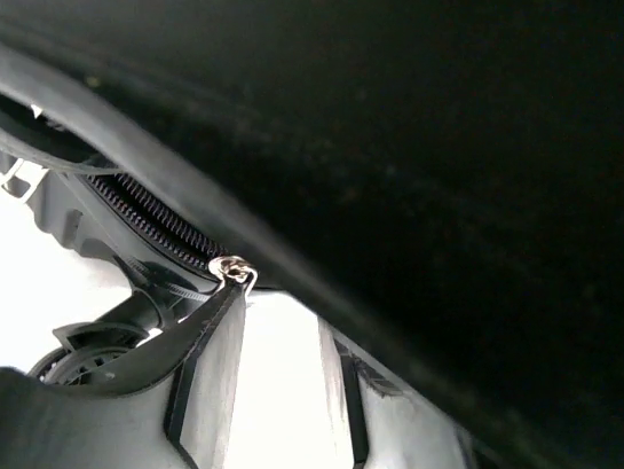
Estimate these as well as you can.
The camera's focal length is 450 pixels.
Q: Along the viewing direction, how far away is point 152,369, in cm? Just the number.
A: 7.5
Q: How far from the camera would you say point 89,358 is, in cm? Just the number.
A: 17.8
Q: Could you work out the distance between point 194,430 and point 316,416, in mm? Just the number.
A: 190
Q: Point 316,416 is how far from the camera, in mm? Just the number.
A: 258
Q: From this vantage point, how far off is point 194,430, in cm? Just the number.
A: 8.3
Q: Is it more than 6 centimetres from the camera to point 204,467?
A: yes
